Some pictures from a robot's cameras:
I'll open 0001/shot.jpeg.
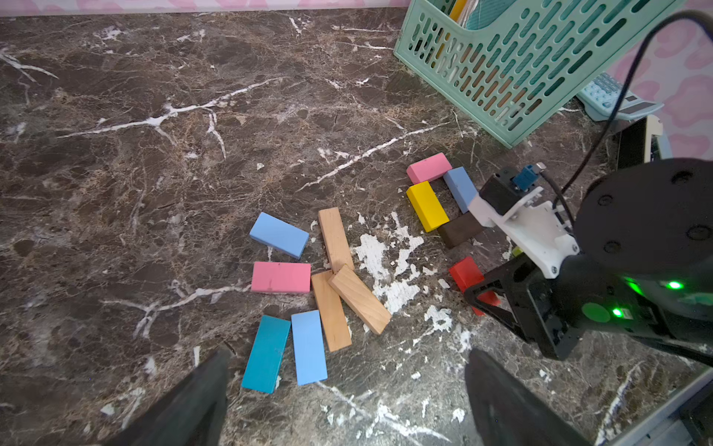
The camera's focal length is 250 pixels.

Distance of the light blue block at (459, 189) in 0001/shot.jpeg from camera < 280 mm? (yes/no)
No.
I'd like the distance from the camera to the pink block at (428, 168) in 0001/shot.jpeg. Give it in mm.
353
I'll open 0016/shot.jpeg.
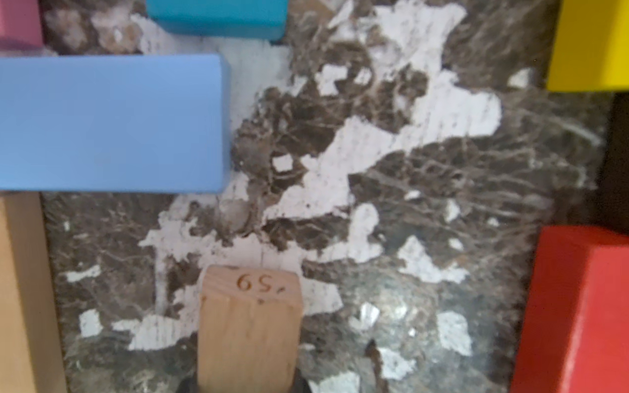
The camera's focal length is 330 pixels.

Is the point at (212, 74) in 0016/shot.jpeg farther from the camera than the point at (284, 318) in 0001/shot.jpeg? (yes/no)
No.
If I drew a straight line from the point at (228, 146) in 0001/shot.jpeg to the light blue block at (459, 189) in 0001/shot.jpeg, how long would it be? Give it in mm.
316
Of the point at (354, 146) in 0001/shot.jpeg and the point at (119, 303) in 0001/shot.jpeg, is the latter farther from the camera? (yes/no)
No.
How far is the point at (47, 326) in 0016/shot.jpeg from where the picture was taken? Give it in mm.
86
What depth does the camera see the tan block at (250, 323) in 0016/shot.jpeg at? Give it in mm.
77
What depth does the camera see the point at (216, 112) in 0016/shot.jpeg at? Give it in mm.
71
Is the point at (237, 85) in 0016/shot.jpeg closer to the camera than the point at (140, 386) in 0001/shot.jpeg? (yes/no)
Yes.
